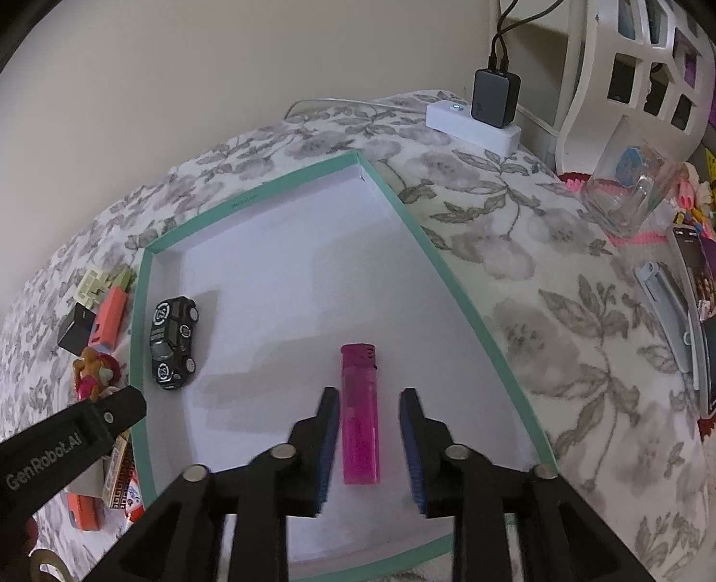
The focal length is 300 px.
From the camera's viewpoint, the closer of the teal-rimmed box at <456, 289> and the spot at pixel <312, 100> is the teal-rimmed box at <456, 289>.
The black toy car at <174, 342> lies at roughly 18.1cm from the camera.
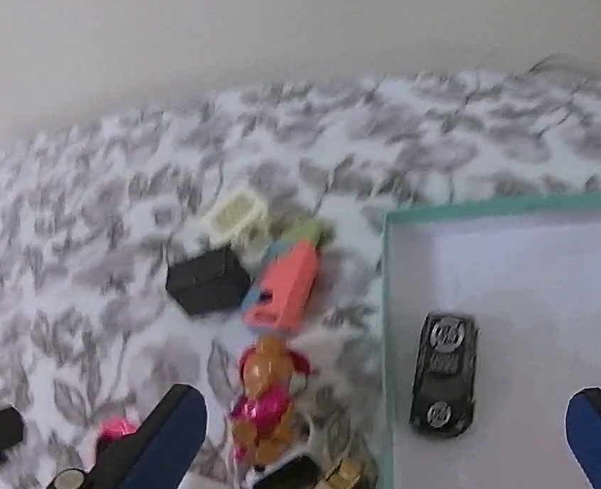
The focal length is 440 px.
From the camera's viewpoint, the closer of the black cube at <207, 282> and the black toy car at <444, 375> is the black toy car.
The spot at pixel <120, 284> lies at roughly 36.8cm from the camera.
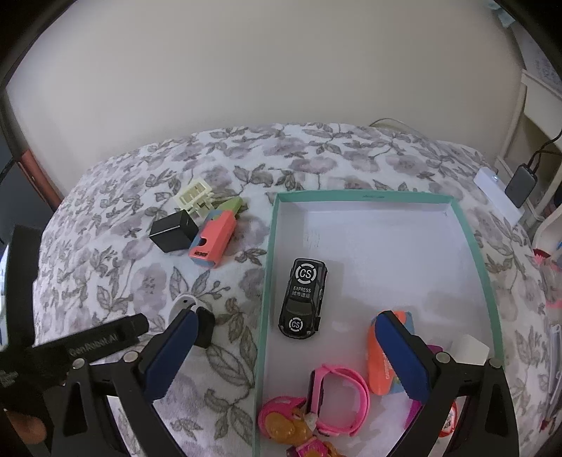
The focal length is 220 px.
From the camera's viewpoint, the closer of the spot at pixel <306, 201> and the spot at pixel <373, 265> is the spot at pixel <373, 265>.
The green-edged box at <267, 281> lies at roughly 18.6cm from the camera.
